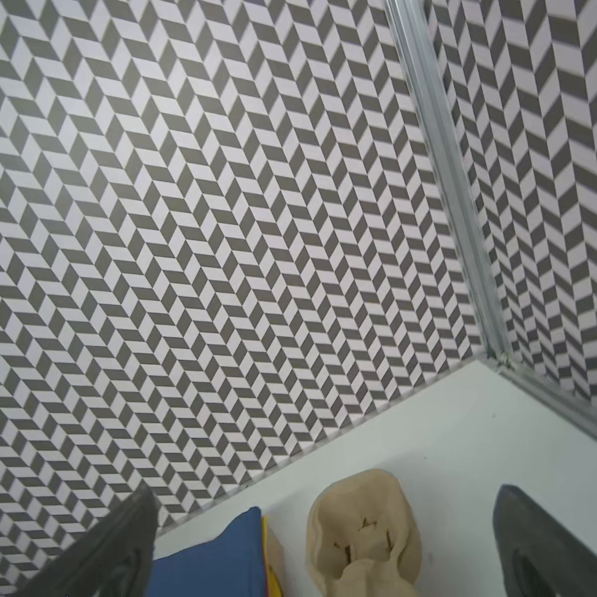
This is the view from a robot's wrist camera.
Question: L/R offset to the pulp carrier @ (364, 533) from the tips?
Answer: Right by 2.2 inches

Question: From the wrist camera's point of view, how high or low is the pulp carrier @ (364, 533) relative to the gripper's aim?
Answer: Down by 10.1 inches

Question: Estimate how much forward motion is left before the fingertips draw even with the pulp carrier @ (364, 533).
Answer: Around 5.8 inches

